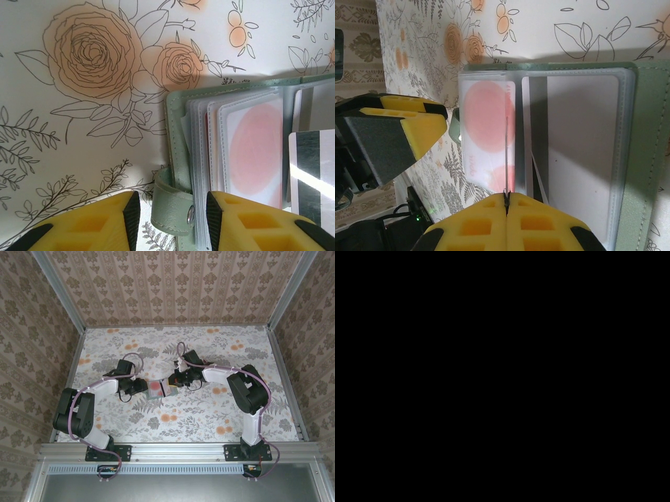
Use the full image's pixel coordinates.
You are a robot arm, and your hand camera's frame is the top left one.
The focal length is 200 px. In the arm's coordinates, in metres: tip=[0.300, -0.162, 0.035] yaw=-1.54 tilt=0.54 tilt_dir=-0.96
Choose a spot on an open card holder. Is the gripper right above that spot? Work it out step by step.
Open card holder: at (175, 146)
Spot straight below the gripper: (165, 192)
Error right in the image ≈ 0.012 m
Error up in the image ≈ 0.019 m
Image right, in the arm's axes = (cos(yaw), sin(yaw)) = (cos(-1.54), sin(-1.54)) = (0.031, -1.000)
Image up, in the arm's axes = (-sin(yaw), cos(yaw)) = (1.000, 0.031)
Move = error right × image right + error up × image up = 0.012 × (0.031, -1.000) + 0.019 × (1.000, 0.031) = (0.019, -0.011) m
Goal = tip + move = (0.300, -0.162) + (0.019, -0.011) = (0.319, -0.173) m
Length of the move = √(0.019² + (-0.011)²) = 0.022 m
Lined up (within 0.02 m)? 0.022 ≥ 0.02, so no
